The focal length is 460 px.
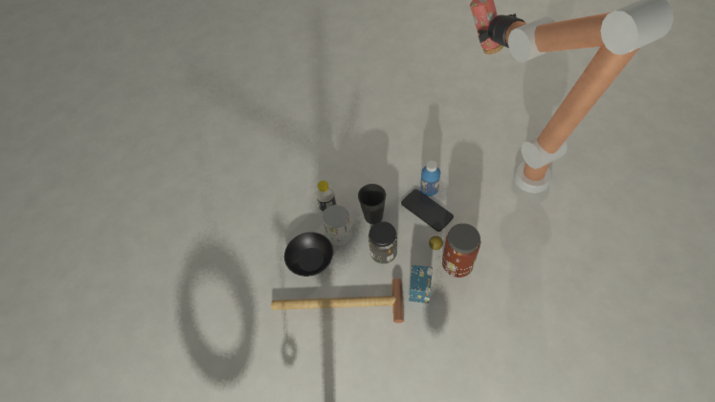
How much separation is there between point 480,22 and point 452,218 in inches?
21.43

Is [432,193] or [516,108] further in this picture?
[516,108]

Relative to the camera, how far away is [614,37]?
0.835 m

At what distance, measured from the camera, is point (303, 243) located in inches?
50.66

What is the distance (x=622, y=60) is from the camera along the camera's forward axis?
876 millimetres

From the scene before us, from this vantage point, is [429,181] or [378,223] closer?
[378,223]

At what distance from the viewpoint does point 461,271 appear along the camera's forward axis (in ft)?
3.843

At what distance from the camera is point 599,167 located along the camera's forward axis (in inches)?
54.05

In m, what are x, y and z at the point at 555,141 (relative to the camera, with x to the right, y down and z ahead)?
(0.512, -0.154, 1.154)

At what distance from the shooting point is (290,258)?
4.126 ft

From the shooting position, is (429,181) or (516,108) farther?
(516,108)

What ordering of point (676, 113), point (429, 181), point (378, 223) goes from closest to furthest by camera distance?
1. point (378, 223)
2. point (429, 181)
3. point (676, 113)

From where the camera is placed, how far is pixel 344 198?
1379mm

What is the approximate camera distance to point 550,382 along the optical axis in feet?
3.439

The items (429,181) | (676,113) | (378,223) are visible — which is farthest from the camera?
(676,113)

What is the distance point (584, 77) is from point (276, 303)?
0.907m

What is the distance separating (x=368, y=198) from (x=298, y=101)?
0.526 m

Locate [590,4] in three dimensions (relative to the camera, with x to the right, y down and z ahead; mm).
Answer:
(955, -807, 1821)

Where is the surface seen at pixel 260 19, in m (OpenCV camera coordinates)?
(-0.400, -0.752, 1.907)

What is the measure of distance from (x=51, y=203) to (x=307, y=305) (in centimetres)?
89.8

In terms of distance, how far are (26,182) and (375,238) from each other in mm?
1162

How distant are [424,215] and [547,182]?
0.376 meters

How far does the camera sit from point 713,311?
1.106 meters
